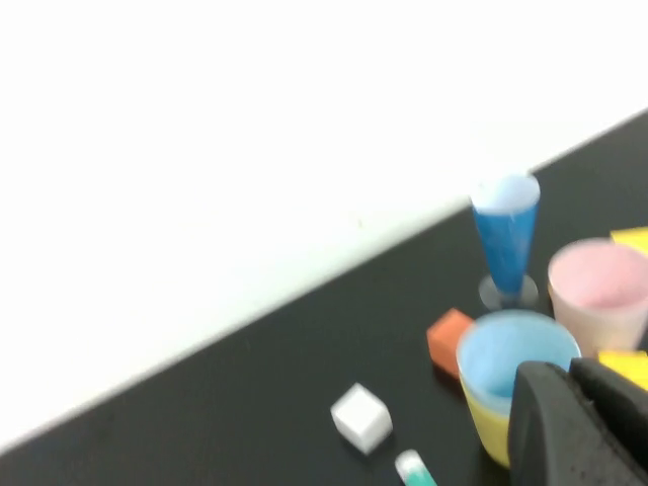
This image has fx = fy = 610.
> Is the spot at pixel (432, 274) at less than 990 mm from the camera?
Yes.
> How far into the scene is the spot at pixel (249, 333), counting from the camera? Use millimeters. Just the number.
661
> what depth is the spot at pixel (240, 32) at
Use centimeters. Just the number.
51.7
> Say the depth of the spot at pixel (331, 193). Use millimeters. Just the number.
652
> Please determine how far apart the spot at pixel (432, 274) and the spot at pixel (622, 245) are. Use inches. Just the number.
8.1
